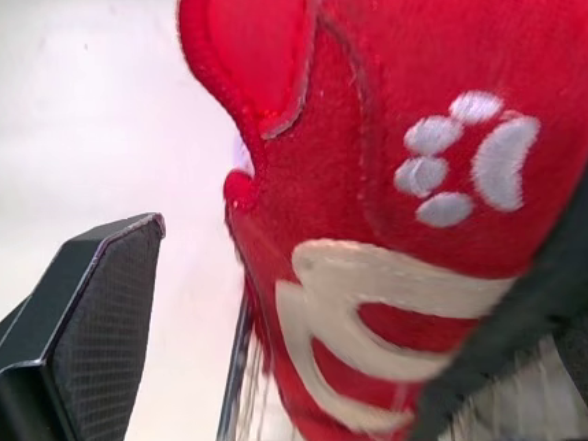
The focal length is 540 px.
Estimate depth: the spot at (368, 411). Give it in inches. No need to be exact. 4 inches
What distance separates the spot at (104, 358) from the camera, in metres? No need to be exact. 0.08 metres
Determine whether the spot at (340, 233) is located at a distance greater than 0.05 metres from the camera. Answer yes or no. yes
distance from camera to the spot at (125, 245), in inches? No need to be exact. 3 inches
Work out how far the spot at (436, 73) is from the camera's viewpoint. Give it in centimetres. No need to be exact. 6 centimetres
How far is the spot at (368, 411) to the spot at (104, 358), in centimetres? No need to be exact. 5 centimetres
